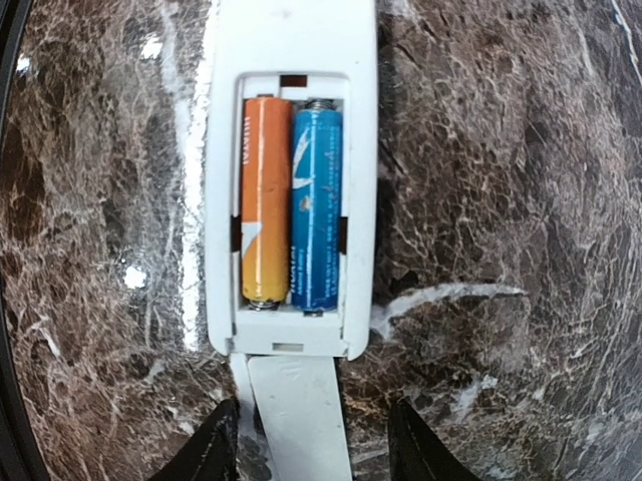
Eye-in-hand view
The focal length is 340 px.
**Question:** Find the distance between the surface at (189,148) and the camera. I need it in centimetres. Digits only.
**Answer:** 9

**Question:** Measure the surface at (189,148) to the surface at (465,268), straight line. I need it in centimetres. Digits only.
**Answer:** 8

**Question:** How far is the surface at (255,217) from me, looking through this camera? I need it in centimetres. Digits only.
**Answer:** 7

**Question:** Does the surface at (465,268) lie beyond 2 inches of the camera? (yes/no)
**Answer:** yes

